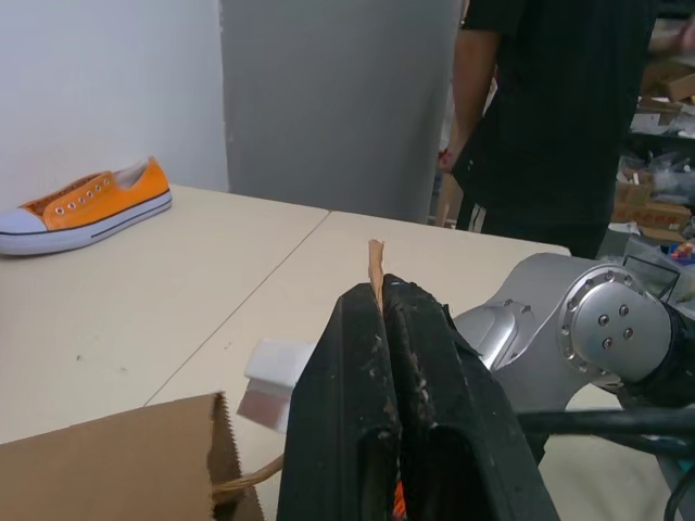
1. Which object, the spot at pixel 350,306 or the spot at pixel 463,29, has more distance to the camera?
The spot at pixel 463,29
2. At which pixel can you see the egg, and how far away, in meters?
Not in this picture
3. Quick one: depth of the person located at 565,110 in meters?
0.868 metres
